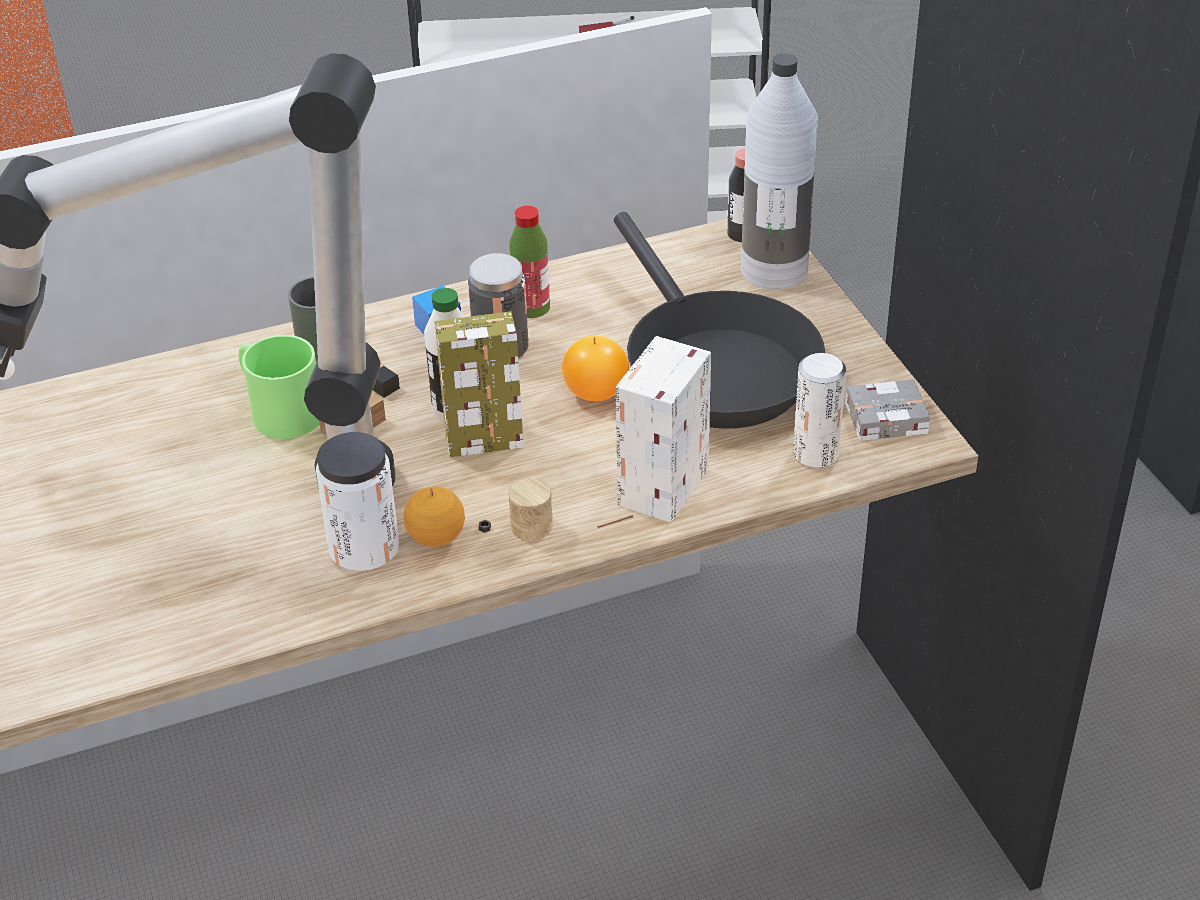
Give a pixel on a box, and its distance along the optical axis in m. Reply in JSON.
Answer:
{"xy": [480, 383], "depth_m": 2.130}

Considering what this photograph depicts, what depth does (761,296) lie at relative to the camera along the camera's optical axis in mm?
2345

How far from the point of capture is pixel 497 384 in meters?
2.13

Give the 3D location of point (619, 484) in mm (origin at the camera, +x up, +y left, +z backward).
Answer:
(-39, -22, -2102)

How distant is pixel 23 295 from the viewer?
2.02 metres

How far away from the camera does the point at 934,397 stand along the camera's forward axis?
272.2cm

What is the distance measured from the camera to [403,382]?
230.2 cm

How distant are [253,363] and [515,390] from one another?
0.33 metres

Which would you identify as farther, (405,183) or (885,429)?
(405,183)

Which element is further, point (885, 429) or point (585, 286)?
point (585, 286)

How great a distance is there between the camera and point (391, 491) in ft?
6.62

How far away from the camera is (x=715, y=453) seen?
2.19m

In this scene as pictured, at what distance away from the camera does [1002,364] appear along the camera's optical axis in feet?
8.20

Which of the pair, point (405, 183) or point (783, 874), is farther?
point (783, 874)

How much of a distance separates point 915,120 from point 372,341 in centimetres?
80.9

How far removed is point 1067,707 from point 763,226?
797mm

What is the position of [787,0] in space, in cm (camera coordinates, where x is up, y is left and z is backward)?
(120.2, -50.1, -500.0)

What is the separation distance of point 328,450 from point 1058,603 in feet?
3.51
